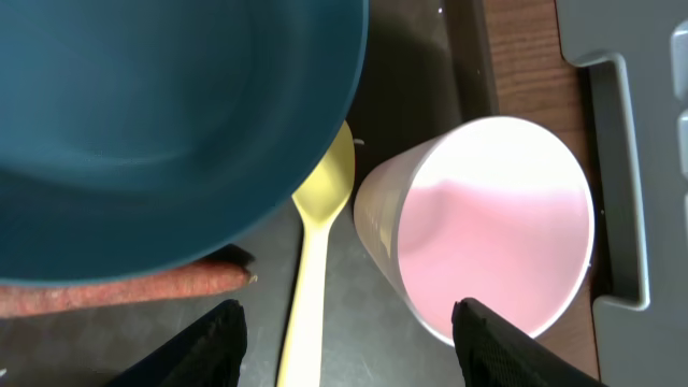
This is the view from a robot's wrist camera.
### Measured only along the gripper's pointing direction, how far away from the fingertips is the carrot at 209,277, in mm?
55 mm.

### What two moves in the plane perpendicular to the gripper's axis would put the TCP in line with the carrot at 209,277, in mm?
Left 62 mm, down 32 mm.

